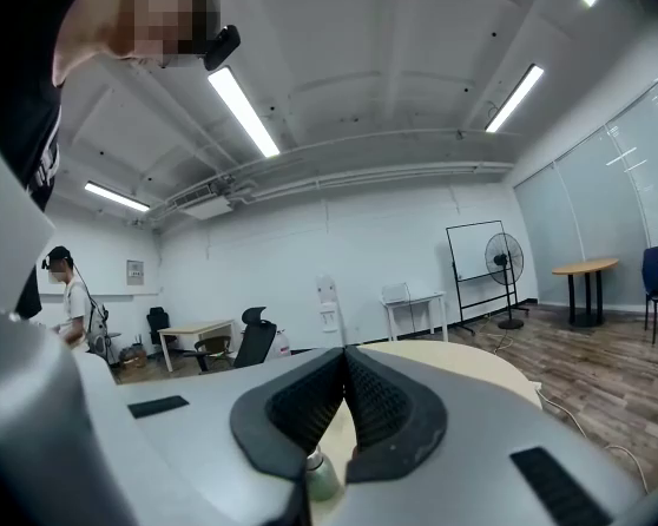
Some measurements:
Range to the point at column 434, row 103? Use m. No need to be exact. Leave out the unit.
1.99
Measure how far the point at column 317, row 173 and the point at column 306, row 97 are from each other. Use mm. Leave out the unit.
1263
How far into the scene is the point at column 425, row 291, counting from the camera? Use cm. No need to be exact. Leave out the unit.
261
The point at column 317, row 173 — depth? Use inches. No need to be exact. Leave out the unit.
117
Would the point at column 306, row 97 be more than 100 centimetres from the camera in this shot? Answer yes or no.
yes
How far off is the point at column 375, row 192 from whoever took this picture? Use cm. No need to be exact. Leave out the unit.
293
